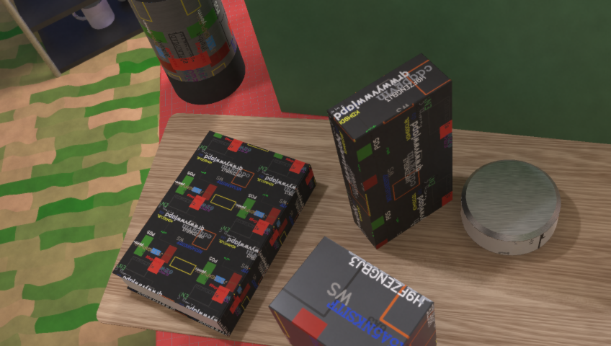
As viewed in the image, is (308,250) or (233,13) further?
(233,13)

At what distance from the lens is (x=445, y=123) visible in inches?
21.52

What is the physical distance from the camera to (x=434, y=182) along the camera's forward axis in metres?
0.60

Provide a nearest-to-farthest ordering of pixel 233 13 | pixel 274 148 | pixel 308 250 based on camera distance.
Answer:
pixel 308 250
pixel 274 148
pixel 233 13

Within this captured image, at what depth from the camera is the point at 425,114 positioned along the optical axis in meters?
0.52

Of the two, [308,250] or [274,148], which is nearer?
[308,250]

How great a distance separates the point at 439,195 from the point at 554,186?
10.0 cm

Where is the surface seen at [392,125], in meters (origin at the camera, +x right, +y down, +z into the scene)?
(0.065, -0.035, 0.507)

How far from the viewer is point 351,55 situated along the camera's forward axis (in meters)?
0.64

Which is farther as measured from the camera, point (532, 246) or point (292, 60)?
point (292, 60)

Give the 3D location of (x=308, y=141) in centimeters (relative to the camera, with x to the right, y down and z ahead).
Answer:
(0.3, -3.3, 72.0)

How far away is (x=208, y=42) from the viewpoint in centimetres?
71.0

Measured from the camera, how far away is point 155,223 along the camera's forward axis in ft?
2.14

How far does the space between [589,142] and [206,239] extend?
0.38m

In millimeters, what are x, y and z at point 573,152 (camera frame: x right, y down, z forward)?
(258, -20, 655)

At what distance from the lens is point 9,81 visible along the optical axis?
81.44 inches

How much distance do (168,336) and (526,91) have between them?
0.40 metres

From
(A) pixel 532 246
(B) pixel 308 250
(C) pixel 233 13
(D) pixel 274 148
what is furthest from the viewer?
(C) pixel 233 13

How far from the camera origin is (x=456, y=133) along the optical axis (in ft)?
2.27

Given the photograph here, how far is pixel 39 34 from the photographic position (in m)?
2.14

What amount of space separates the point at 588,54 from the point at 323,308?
0.32 meters

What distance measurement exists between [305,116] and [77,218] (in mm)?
1163

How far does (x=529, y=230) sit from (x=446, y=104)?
0.14 metres
